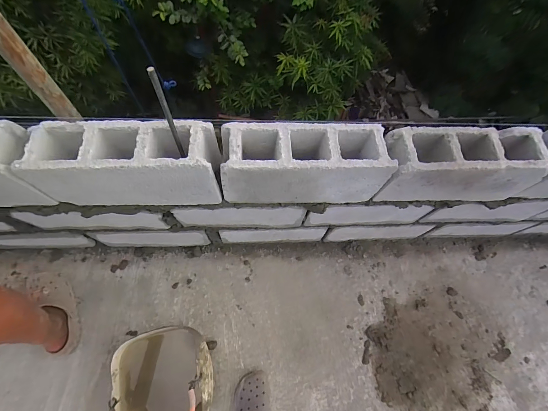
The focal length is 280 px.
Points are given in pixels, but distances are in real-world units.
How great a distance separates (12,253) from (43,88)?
79.7cm

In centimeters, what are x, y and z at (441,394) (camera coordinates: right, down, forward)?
(58.7, 66.2, 97.3)

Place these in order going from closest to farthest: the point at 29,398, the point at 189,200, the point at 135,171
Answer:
1. the point at 135,171
2. the point at 189,200
3. the point at 29,398

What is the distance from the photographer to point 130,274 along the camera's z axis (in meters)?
1.062

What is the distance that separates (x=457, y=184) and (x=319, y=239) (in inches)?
21.41

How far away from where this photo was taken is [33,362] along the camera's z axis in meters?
0.938

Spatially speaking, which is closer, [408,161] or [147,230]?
[408,161]

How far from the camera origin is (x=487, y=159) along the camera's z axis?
653 mm

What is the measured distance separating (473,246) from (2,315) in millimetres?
1561

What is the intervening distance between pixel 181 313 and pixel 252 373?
33.2cm

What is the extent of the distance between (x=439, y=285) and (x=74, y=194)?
4.163ft

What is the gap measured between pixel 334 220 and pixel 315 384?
583 mm

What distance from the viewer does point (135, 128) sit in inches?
23.42

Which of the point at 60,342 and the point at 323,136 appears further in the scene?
the point at 60,342

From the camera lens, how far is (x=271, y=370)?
3.226 feet

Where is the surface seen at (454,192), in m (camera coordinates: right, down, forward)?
(0.485, -0.036, 0.745)

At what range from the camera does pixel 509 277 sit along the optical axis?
112.5 cm

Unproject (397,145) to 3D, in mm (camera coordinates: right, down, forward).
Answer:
(298, -144, 666)

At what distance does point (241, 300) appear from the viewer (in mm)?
1060

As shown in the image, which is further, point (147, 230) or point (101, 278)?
point (101, 278)

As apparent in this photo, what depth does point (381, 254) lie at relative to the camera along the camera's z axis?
3.800 feet

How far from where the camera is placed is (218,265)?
1.105 m

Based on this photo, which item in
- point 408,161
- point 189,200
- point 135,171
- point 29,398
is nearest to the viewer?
point 135,171
